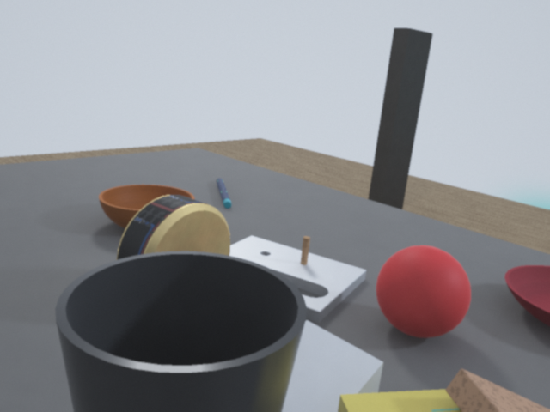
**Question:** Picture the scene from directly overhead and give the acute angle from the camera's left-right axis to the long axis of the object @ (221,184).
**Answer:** 79 degrees.

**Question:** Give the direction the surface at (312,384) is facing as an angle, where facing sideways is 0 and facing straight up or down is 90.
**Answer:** 68 degrees.

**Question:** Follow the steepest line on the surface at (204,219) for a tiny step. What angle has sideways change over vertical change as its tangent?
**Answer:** 0 degrees.

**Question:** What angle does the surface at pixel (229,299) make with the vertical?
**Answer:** 7 degrees.

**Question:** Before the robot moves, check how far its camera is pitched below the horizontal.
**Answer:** 17 degrees.

